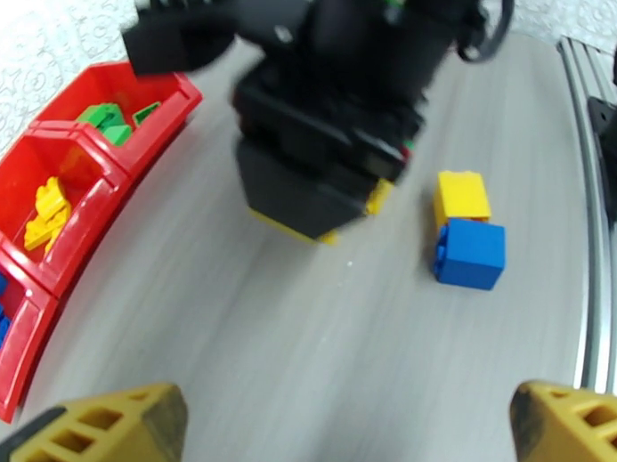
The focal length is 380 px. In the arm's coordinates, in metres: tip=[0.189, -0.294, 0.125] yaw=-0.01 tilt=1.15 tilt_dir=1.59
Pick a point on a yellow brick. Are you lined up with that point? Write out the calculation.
Yellow brick: at (460, 196)
Where the gripper would land if lowered straight down: (356, 447)
Offset right in the image ≈ 0.075 m
Offset up in the image ≈ 0.150 m
Image right, in the arm's axes = (cos(yaw), sin(yaw)) = (cos(-0.01), sin(-0.01)) = (1.000, -0.010)
Image up, in the arm's axes = (-sin(yaw), cos(yaw)) = (0.010, 1.000)
Move = offset right × image right + offset up × image up = 0.075 × (1.000, -0.010) + 0.150 × (0.010, 1.000) = (0.076, 0.149) m
Goal = tip + move = (0.189, -0.294) + (0.076, 0.149) = (0.265, -0.145) m
Length of the move = √(0.076² + 0.149²) = 0.167 m
Lined up (within 0.02 m)? 0.167 ≥ 0.02, so no
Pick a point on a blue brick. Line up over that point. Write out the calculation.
Blue brick: at (470, 260)
Where the gripper would land if lowered straight down: (356, 447)
Offset right in the image ≈ 0.072 m
Offset up in the image ≈ 0.101 m
Image right, in the arm's axes = (cos(yaw), sin(yaw)) = (cos(-0.01), sin(-0.01)) = (1.000, -0.010)
Image up, in the arm's axes = (-sin(yaw), cos(yaw)) = (0.010, 1.000)
Move = offset right × image right + offset up × image up = 0.072 × (1.000, -0.010) + 0.101 × (0.010, 1.000) = (0.073, 0.100) m
Goal = tip + move = (0.189, -0.294) + (0.073, 0.100) = (0.262, -0.194) m
Length of the move = √(0.073² + 0.100²) = 0.124 m
Lined up to begin with (within 0.02 m)? 0.124 ≥ 0.02, so no
